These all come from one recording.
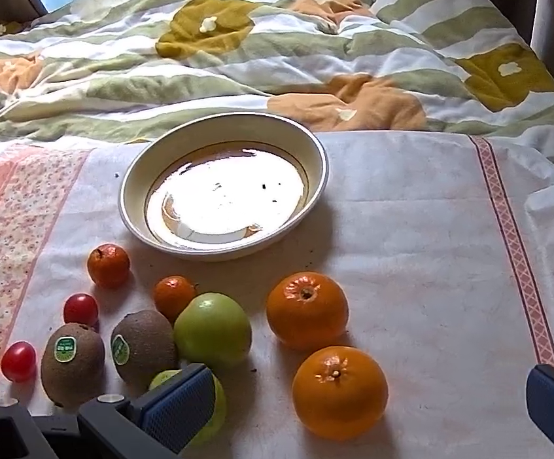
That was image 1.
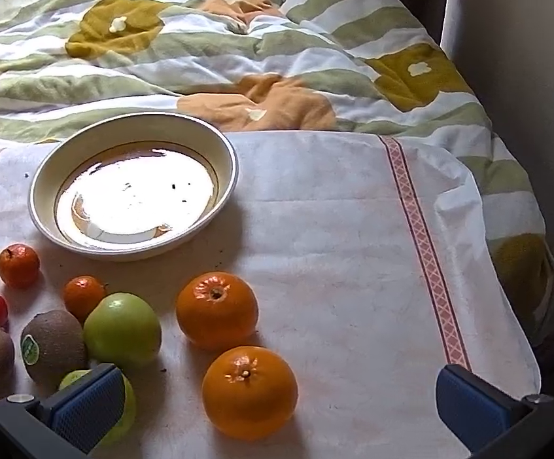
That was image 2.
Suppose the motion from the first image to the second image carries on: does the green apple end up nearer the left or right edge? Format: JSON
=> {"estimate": "left"}
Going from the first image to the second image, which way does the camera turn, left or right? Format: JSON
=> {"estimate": "right"}
